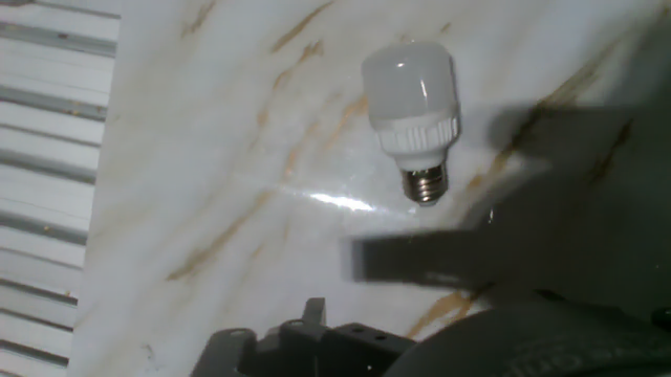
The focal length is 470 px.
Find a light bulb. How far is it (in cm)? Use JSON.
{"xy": [406, 71], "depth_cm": 24.4}
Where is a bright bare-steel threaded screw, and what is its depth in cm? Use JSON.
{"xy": [425, 182], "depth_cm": 27.1}
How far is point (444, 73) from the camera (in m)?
0.25
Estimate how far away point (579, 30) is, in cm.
27.9
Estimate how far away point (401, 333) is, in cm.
30.4
